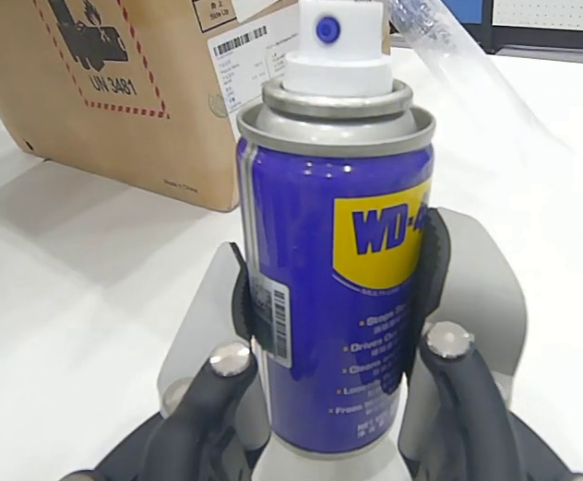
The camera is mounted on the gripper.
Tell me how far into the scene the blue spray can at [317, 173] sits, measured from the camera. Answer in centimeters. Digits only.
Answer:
8.4
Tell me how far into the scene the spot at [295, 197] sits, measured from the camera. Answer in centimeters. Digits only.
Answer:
8.7
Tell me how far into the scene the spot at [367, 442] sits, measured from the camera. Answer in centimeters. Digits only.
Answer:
12.0
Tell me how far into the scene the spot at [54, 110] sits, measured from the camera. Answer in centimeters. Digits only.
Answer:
36.3
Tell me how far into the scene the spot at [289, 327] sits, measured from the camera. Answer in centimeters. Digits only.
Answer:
10.5
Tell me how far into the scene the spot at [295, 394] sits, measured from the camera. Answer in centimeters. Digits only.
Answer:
11.3
